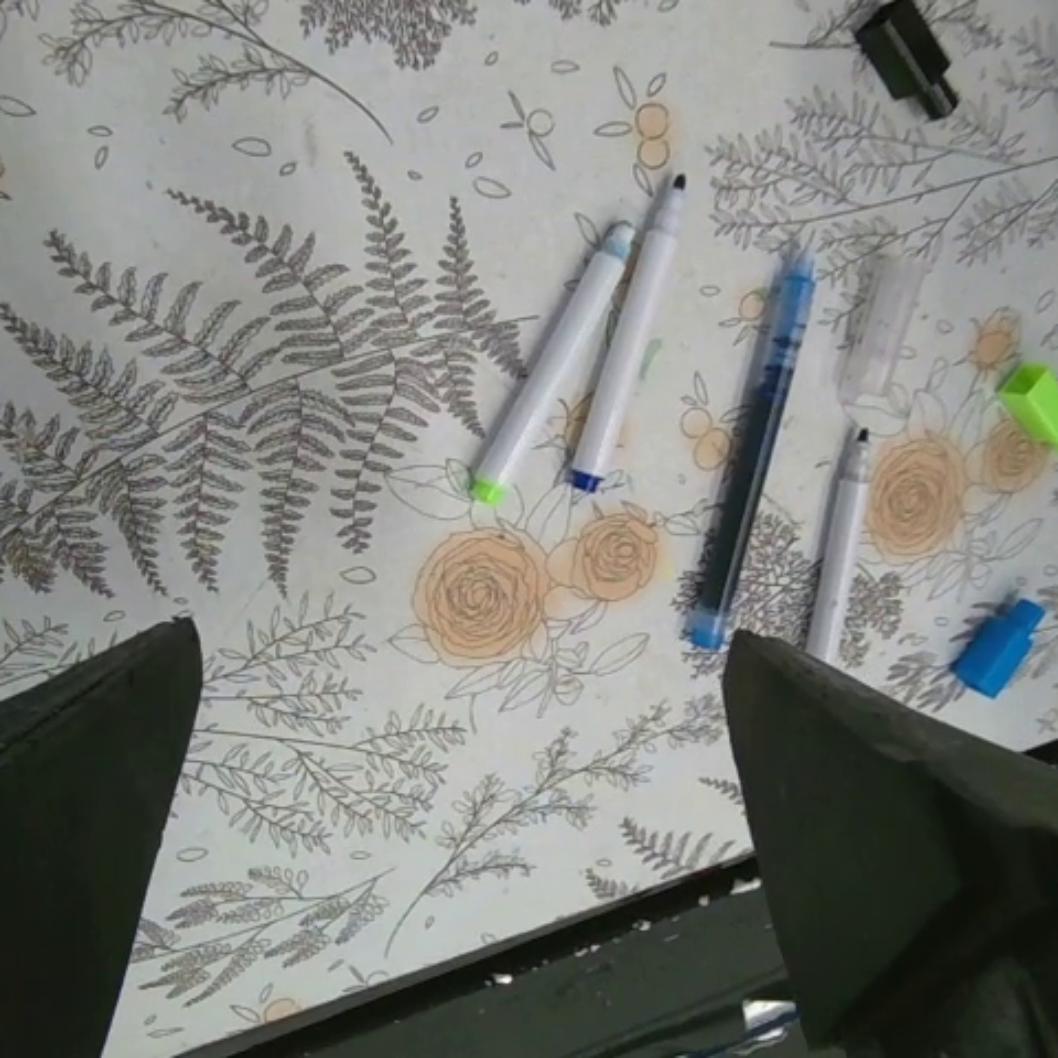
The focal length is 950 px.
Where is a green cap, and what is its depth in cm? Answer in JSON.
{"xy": [1039, 402], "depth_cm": 29.6}
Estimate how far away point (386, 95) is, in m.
0.23
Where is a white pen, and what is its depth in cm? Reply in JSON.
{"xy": [591, 461], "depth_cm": 25.8}
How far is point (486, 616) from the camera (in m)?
0.27
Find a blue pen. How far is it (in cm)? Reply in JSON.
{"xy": [708, 622], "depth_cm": 28.4}
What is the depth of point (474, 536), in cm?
26.2
